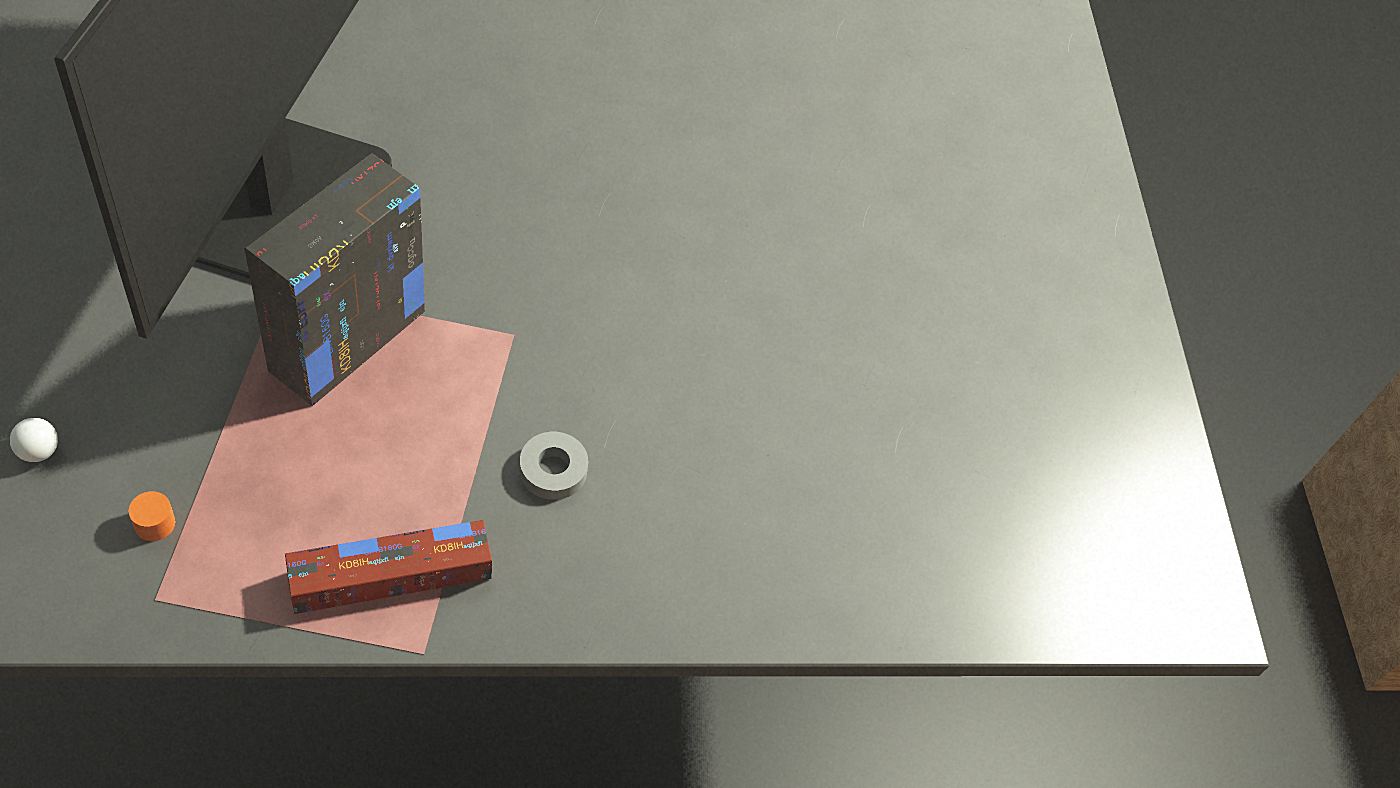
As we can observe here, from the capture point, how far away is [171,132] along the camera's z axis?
136.1cm

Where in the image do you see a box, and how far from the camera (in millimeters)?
(339, 277), 1466 millimeters

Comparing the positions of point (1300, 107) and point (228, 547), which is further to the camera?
point (1300, 107)

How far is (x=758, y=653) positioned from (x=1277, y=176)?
222.9cm

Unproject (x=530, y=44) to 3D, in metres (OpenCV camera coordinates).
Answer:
(-0.208, -0.429, 1.898)

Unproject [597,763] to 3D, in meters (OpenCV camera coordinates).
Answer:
(-0.157, 0.568, 2.375)

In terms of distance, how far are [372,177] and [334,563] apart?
1.215ft

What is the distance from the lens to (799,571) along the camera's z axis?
154.5cm

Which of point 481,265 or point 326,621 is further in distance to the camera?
point 481,265

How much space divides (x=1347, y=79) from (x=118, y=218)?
115.75 inches

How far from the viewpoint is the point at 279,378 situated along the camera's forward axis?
62.41 inches

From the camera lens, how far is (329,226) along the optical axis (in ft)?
4.757

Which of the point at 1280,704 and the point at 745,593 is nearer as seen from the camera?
the point at 745,593

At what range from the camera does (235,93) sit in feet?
4.823

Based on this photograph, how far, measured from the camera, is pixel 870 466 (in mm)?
1623

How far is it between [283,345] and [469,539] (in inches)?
10.61

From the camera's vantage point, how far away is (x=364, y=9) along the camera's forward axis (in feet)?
6.217

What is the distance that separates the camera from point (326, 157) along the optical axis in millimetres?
1745
